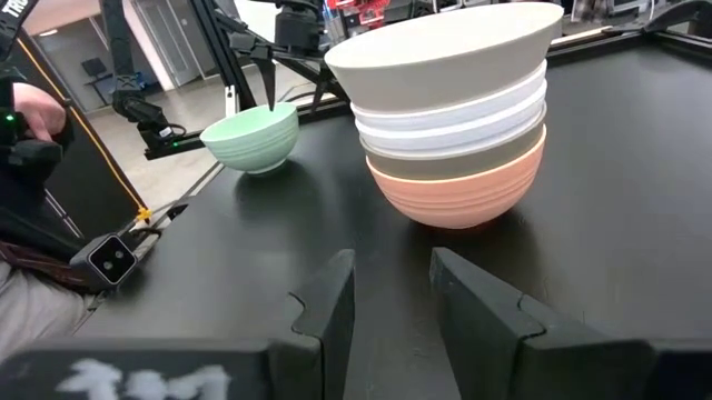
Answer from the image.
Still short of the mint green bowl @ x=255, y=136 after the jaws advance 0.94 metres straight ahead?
no

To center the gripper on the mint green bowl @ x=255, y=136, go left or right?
left

